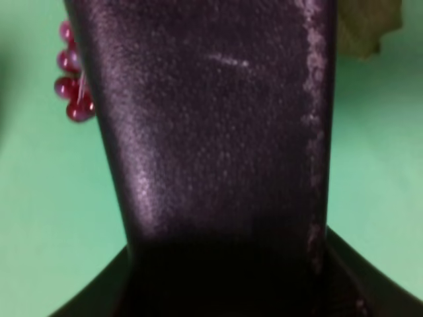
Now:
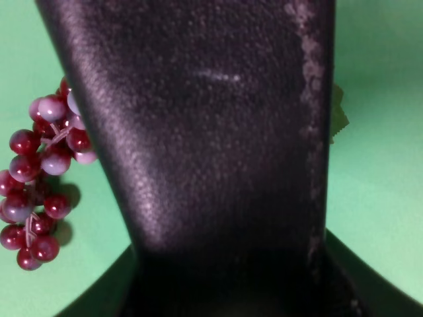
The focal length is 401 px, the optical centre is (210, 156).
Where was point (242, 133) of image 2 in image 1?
moved
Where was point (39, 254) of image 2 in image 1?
[90, 104]
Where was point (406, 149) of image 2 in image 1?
out of view
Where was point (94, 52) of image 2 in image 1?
moved
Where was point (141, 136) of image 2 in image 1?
moved
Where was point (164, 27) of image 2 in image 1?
moved
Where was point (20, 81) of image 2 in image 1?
out of view
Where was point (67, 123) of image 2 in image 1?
out of view
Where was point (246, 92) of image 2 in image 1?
moved
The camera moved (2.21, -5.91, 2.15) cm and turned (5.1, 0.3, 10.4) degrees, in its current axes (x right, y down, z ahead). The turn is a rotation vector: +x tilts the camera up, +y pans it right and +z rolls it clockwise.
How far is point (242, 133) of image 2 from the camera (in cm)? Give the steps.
In image 1: it moved, so can't triangulate
Estimated depth ~ 8.0 cm
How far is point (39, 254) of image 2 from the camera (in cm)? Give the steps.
In image 1: (90, 104)
Lens distortion: small
Without the rotation = (90, 104) rotated by (-5.1, -0.3, -10.4) degrees = (84, 162)
Disparity in y = 162 - 254 = -92 px
Pixels from centre = 162 - 156 = 6 px
Depth = (focal length * move down - pixels from centre * move ahead) / disparity = (401 * (-5.91) - 6 * 2.15) / (-92) = (-2369.91 - 12.9) / (-92) = -2382.81 / (-92) = 25.9 cm
